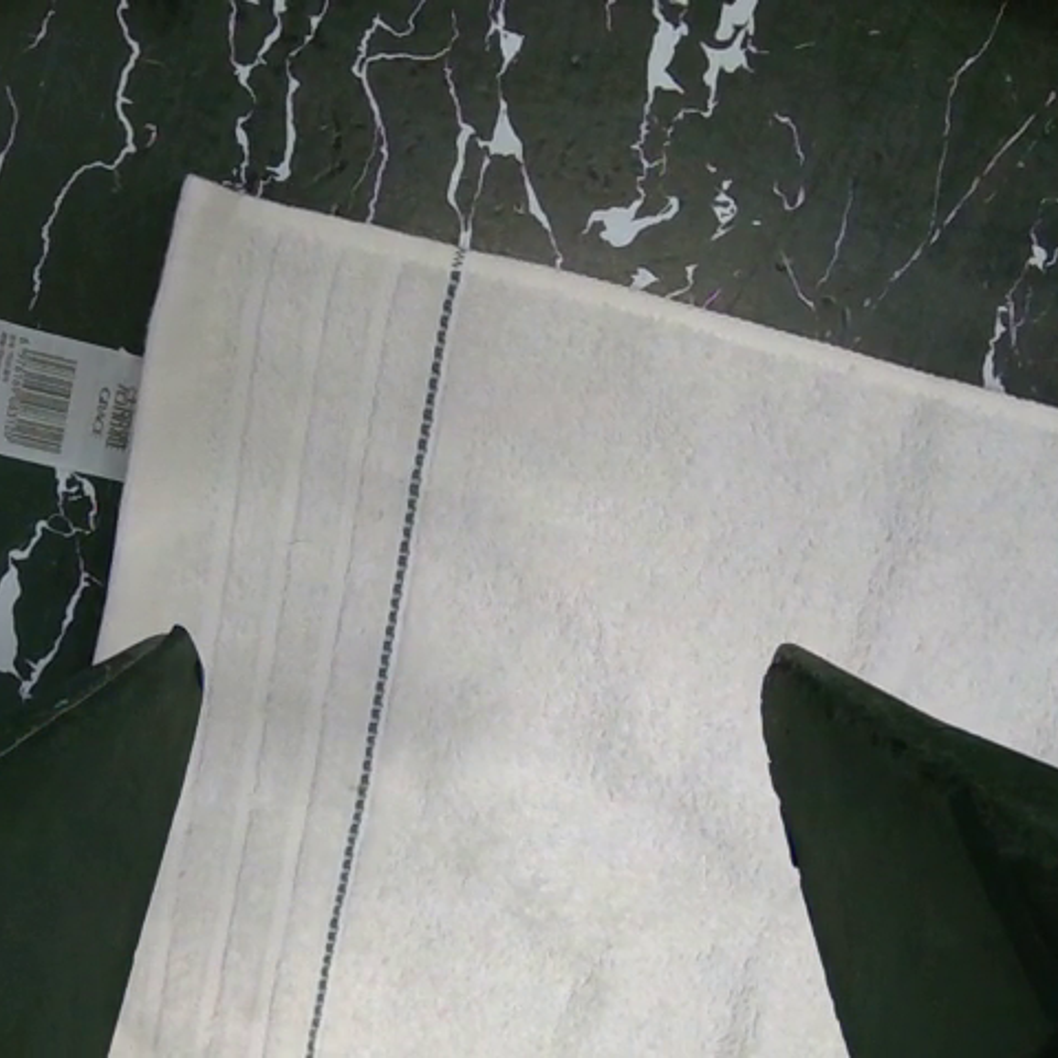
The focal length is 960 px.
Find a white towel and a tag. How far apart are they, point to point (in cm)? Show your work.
White towel: pixel (514, 490), depth: about 24.0 cm
Tag: pixel (54, 419), depth: about 21.9 cm
Offset in the image plane: about 10.8 cm
Depth offset = 24.0 - 21.9 = 2.1 cm
Distance = sqrt(offset in the image plane^2 + depth offset^2) = sqrt(10.8^2 + 2.1^2) = 11.0 cm
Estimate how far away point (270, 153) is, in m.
0.21
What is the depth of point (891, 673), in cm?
26.9
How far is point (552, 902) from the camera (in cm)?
26.8
